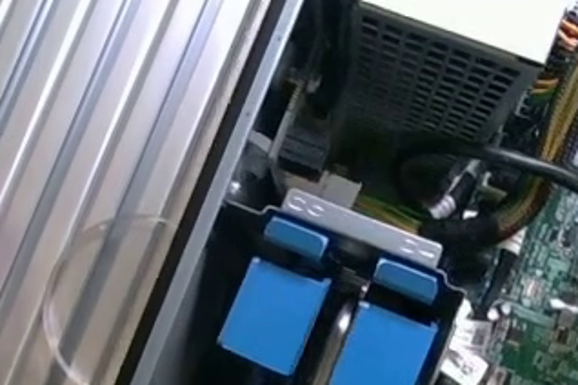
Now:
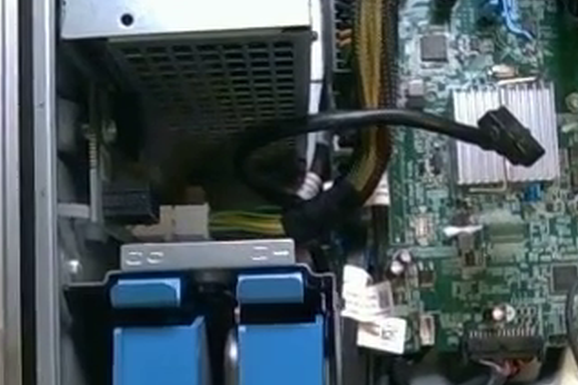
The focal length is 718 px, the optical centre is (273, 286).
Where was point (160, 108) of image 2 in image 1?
[360, 81]
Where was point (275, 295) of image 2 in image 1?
[408, 288]
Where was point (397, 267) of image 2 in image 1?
[493, 315]
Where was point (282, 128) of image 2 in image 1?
[455, 145]
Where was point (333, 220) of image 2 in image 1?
[459, 248]
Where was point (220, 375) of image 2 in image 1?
[322, 338]
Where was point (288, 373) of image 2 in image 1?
[388, 361]
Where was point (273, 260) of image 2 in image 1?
[417, 257]
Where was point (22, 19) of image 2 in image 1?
out of view
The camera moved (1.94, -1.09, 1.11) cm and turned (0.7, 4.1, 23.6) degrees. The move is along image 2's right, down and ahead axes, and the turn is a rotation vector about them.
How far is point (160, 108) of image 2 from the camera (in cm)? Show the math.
Same point in image 1: (360, 81)
Lens distortion: small
Corrected for the turn = (360, 81) rotated by (-0.7, -4.1, -23.6) degrees = (223, 83)
Shift in x = 223 - 160 = 63 px
Pixels from centre = 223 - 273 = -50 px
Depth = (focal length * move right - pixels from centre * move ahead) / shift = (718 * 1.94 - (-50) * 1.11) / 63 = (1392.92 - (-55.5)) / 63 = 1448.42 / 63 = 23.0 cm
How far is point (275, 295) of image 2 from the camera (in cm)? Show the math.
Same point in image 1: (408, 288)
Lens distortion: small
Corrected for the turn = (408, 288) rotated by (-0.7, -4.1, -23.6) degrees = (348, 253)
Shift in x = 348 - 275 = 73 px
Pixels from centre = 348 - 273 = 75 px
Depth = (focal length * move right - pixels from centre * move ahead) / shift = (718 * 1.94 - 75 * 1.11) / 73 = (1392.92 - 83.25) / 73 = 1309.67 / 73 = 17.9 cm
